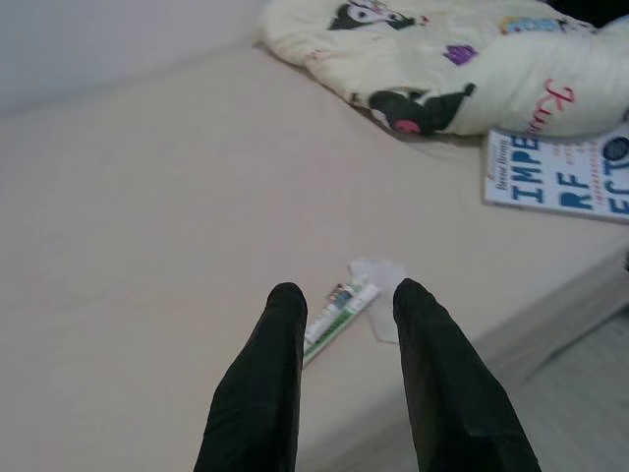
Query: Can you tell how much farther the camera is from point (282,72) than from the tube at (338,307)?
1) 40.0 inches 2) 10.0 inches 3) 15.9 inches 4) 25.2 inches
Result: 3) 15.9 inches
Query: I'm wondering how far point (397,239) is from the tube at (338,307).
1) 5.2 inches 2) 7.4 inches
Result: 1) 5.2 inches
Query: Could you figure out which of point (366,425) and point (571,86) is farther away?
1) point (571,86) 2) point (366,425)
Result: 1) point (571,86)
